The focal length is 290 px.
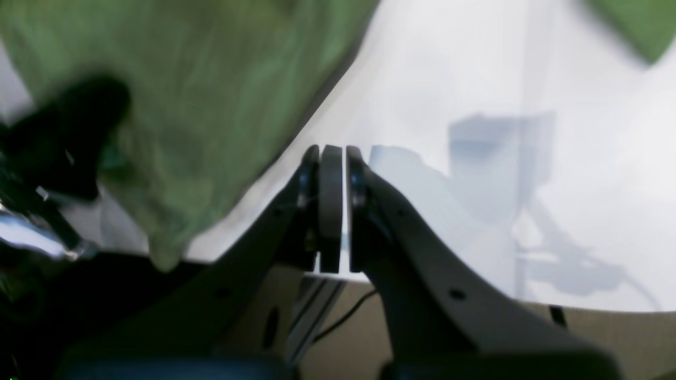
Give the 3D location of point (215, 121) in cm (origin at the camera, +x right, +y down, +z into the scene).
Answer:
(-9.6, -5.4, 22.7)

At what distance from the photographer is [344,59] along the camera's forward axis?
0.17m

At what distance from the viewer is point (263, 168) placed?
0.741 ft

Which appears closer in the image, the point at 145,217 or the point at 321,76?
the point at 321,76

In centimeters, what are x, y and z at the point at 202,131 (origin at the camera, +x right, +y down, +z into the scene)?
(-11.1, -4.8, 23.5)

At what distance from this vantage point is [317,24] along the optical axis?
17.2 centimetres

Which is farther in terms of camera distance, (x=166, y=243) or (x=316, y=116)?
(x=166, y=243)

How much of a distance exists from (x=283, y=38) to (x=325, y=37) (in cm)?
2.9

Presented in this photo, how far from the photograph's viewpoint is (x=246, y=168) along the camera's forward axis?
232 millimetres

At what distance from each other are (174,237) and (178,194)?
0.163 feet

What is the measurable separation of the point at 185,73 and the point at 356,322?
123.1 centimetres

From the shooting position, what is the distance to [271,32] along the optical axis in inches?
7.27

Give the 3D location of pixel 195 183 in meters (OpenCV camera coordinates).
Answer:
(-0.129, -0.006, 0.261)

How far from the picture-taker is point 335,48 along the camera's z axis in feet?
0.57

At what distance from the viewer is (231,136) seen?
0.23 metres

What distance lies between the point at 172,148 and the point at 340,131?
157mm

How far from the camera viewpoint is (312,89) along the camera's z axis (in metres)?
0.19

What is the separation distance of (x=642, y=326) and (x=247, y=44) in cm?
121.9

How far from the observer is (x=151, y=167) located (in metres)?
0.27

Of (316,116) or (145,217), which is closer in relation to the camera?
(316,116)

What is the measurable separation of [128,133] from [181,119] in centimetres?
6.9
